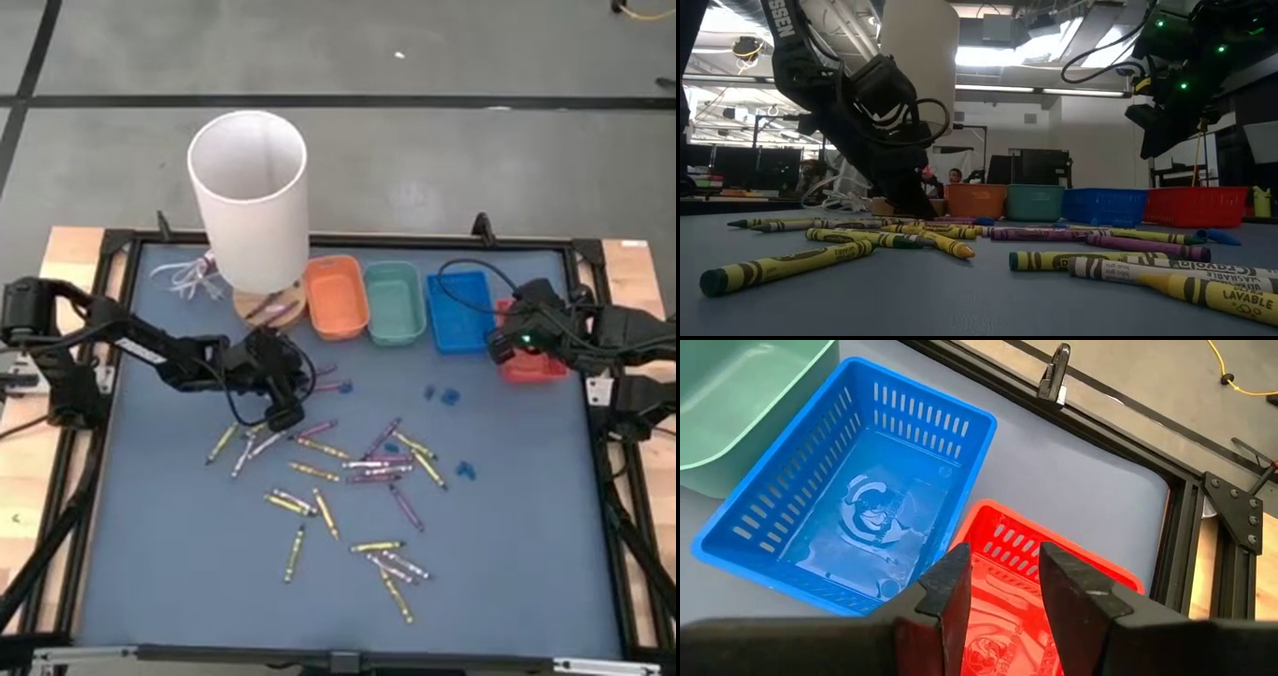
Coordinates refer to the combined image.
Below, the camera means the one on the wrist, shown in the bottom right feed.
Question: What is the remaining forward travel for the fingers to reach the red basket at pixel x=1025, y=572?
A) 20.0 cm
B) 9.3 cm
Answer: B) 9.3 cm

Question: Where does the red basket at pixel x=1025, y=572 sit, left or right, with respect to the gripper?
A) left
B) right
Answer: B) right

